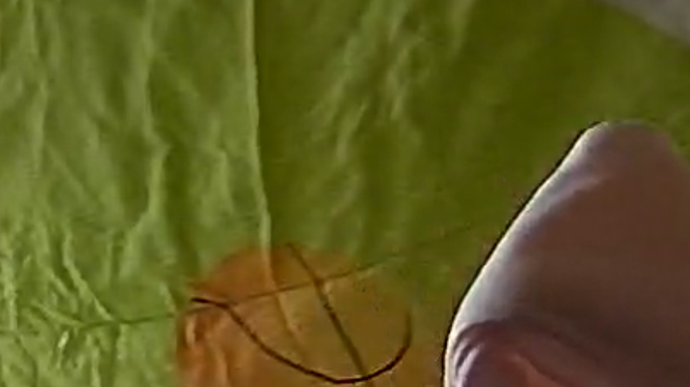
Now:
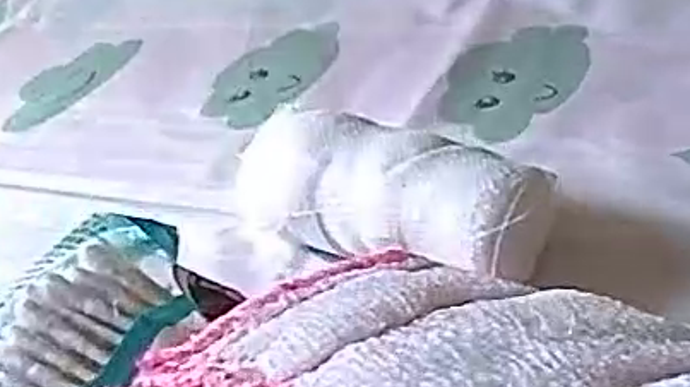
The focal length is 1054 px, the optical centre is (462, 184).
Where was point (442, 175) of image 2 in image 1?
out of view
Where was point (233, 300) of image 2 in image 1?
out of view
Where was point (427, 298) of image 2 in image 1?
out of view
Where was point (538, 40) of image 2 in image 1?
out of view
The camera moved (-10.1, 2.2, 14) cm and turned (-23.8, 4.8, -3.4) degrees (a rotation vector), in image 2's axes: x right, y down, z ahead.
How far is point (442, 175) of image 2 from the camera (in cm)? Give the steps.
In image 1: out of view, so can't triangulate
Depth ≈ 24.4 cm
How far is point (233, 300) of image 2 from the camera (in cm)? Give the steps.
In image 1: out of view, so can't triangulate
Depth ≈ 22.1 cm
